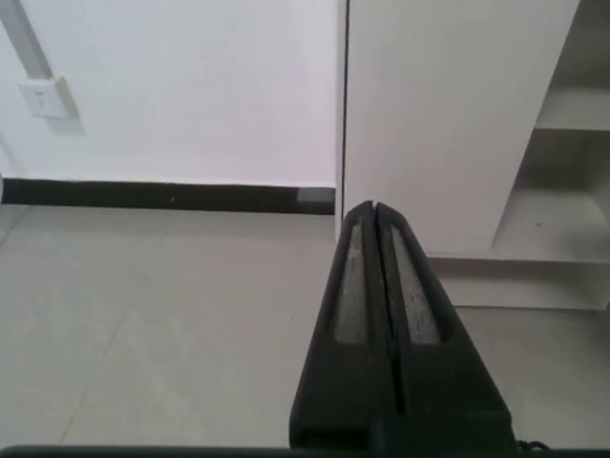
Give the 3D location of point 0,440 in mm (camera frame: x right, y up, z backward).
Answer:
(-443, -309, -622)

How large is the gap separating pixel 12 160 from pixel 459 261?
0.982m

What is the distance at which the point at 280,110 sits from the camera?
32.06 inches

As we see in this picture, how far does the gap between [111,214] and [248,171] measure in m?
0.334

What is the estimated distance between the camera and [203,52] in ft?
2.497

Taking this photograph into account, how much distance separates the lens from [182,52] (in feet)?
2.505

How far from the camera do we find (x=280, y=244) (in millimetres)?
879

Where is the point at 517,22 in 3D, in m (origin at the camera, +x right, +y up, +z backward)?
(0.236, 0.230, -0.434)

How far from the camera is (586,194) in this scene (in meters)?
0.750

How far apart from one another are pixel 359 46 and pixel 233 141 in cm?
45.5

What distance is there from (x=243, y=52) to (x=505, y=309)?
688 mm

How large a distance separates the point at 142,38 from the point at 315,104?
0.328 metres

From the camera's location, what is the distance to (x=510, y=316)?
746mm

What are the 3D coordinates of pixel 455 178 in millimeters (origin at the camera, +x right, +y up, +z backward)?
(214, 72, -569)

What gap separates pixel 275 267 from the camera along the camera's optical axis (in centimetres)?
84.0

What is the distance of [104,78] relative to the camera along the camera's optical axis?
0.807 m

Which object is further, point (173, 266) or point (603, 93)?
point (173, 266)

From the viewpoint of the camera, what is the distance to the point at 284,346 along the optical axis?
2.352 feet

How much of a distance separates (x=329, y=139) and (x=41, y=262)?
640mm

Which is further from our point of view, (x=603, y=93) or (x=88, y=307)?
(x=88, y=307)

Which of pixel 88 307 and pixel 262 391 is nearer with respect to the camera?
pixel 262 391
